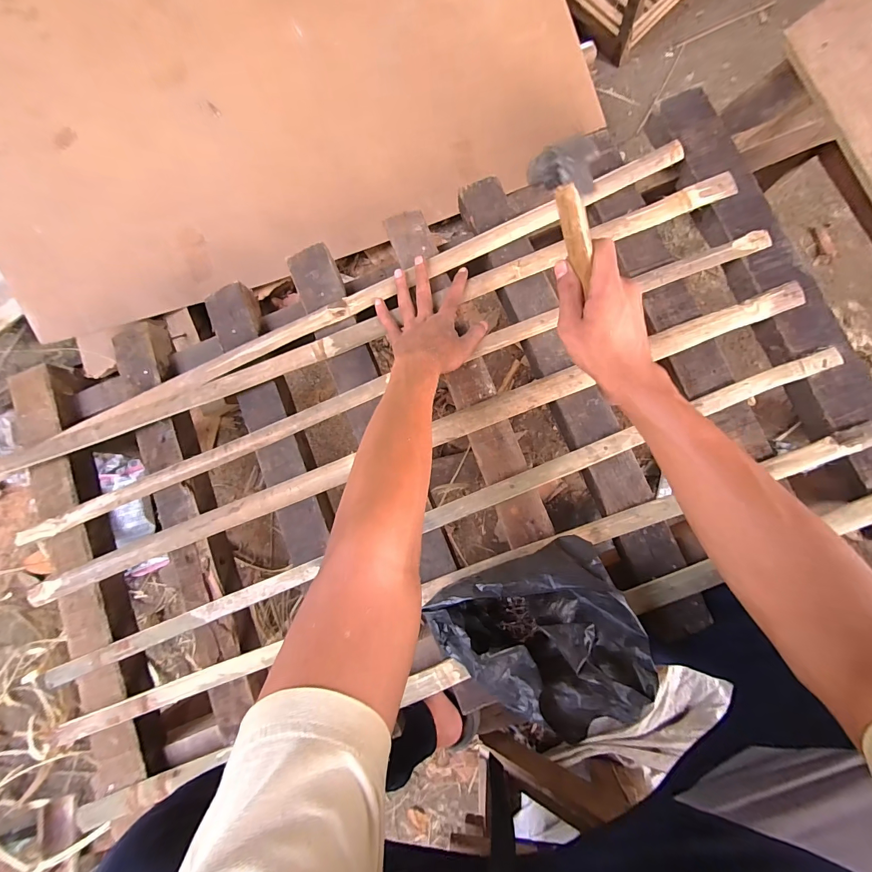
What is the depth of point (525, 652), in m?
0.332
